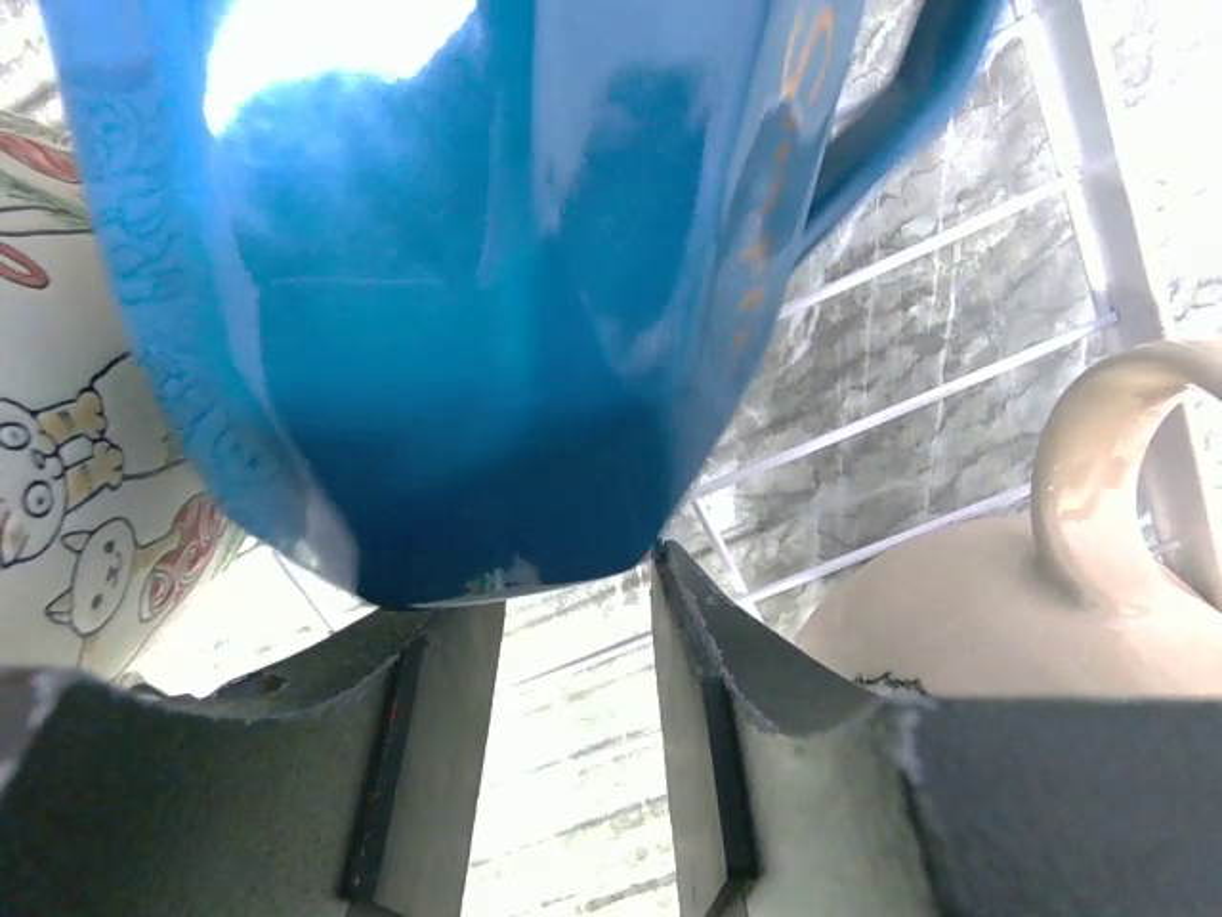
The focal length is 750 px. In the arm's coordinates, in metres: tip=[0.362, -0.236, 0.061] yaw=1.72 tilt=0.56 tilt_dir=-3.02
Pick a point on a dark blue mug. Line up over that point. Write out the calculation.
Dark blue mug: at (451, 258)
Spot straight below the gripper: (584, 472)
Gap right in the image ≈ -0.010 m
Gap up in the image ≈ 0.060 m
Image right, in the arm's axes = (cos(yaw), sin(yaw)) = (cos(1.72), sin(1.72)) = (-0.149, 0.989)
Image up, in the arm's axes = (-sin(yaw), cos(yaw)) = (-0.989, -0.149)
Move = gap right × image right + gap up × image up = -0.010 × (-0.149, 0.989) + 0.060 × (-0.989, -0.149) = (-0.058, -0.019) m
Goal = tip + move = (0.362, -0.236) + (-0.058, -0.019) = (0.304, -0.255) m
Distance to move = √((-0.058)² + (-0.019)²) = 0.061 m
Lined up to begin with (within 0.02 m)? 0.061 ≥ 0.02, so no
